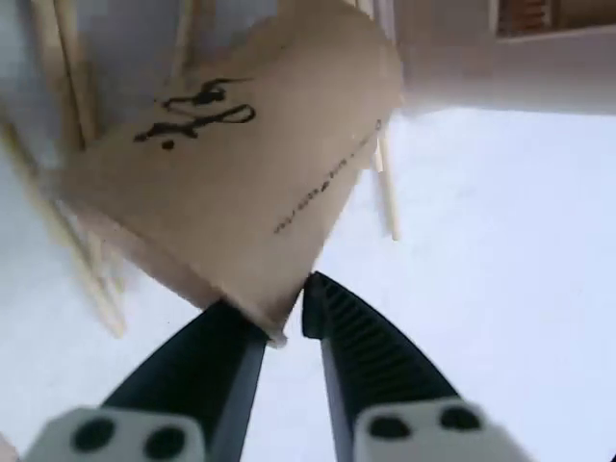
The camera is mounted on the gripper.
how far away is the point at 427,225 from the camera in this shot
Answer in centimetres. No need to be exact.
22
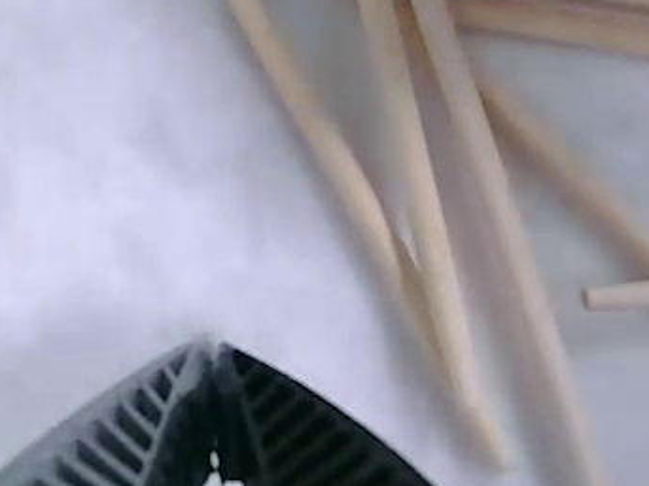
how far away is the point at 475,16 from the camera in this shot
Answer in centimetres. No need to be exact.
14
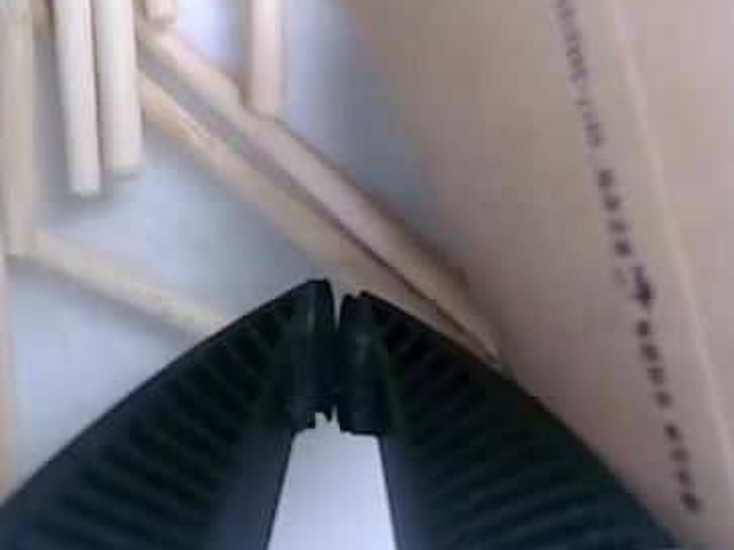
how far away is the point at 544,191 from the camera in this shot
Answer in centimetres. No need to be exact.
10
